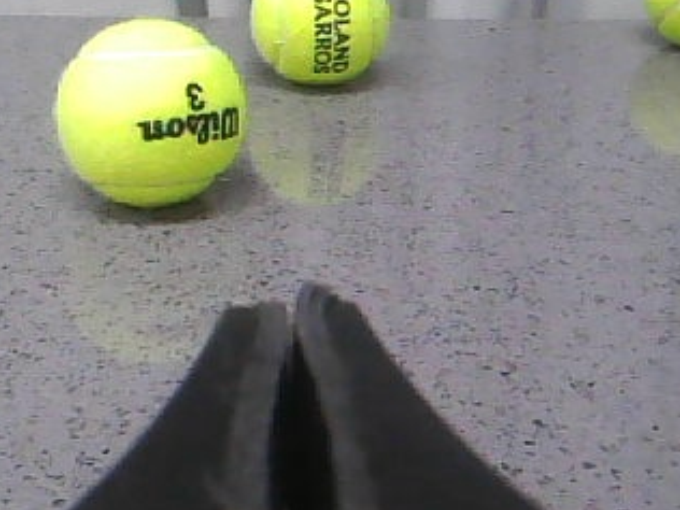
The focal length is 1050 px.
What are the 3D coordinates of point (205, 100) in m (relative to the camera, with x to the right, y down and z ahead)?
(-0.045, -0.052, 0.351)

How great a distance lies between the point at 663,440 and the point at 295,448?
188 mm

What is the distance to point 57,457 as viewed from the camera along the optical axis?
255 mm

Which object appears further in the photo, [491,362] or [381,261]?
[381,261]

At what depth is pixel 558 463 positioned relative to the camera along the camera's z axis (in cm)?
26.3

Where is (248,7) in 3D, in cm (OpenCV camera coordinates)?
(-5.7, -15.3, 64.1)

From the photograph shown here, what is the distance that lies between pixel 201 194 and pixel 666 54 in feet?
1.04

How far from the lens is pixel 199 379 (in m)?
0.10

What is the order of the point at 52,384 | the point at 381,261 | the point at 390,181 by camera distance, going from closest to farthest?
the point at 52,384 → the point at 381,261 → the point at 390,181

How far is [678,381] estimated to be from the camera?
0.972ft

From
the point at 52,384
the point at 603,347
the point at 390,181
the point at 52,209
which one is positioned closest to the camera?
the point at 52,384

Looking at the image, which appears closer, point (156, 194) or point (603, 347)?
point (603, 347)

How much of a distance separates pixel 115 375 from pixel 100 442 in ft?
0.10

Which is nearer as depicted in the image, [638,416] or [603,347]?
[638,416]

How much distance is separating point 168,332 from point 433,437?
22.4 cm

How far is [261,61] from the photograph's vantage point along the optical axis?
0.55m

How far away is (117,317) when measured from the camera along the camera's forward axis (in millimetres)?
312

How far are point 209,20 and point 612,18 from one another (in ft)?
0.84

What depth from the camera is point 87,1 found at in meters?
0.61

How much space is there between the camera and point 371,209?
0.39 metres

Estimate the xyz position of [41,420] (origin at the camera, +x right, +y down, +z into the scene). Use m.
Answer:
(-0.074, 0.041, 0.267)

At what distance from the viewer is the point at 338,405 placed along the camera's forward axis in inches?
3.74

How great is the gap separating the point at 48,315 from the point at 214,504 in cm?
24.6
